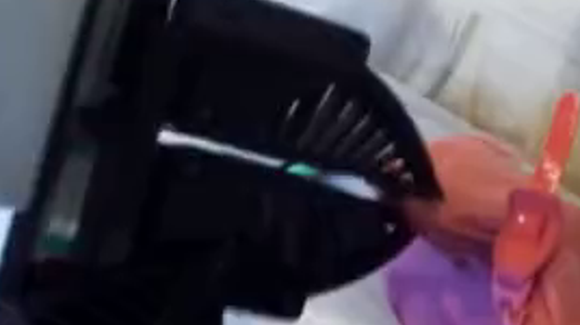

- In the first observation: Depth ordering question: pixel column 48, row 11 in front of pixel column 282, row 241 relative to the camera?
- yes
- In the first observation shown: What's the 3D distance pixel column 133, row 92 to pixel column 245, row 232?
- 1.9 in
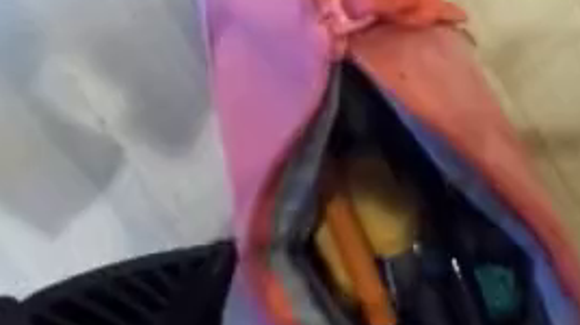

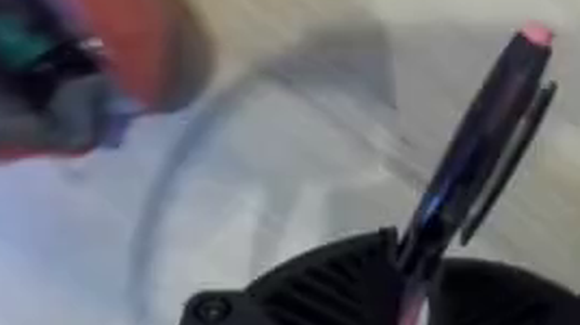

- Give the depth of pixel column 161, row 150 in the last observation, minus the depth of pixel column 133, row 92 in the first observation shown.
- 4.5 in
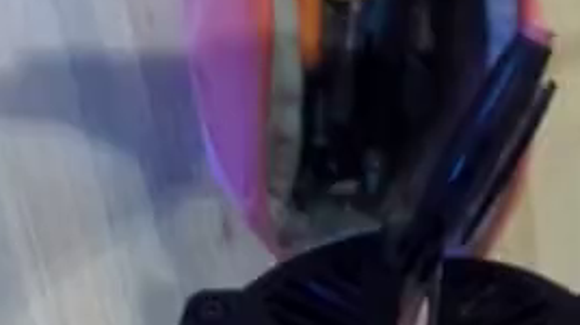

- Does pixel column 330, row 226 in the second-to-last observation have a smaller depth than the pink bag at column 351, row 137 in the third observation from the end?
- no
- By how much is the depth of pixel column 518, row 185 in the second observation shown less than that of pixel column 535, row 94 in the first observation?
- 5.0 in
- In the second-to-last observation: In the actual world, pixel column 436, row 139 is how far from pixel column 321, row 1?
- 2.7 in
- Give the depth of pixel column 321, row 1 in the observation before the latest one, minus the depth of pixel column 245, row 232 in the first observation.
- 3.2 in
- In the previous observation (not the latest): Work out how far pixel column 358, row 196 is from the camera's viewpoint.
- 12.3 in
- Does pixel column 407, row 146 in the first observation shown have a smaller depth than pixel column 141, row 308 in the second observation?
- no
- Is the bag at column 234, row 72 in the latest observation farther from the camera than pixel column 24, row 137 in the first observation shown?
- yes
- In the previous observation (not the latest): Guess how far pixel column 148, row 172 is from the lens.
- 12.5 in
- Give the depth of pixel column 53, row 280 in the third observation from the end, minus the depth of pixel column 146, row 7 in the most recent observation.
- 2.1 in
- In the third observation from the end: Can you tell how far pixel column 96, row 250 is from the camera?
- 12.9 in
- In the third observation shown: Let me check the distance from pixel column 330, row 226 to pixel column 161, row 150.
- 2.8 in
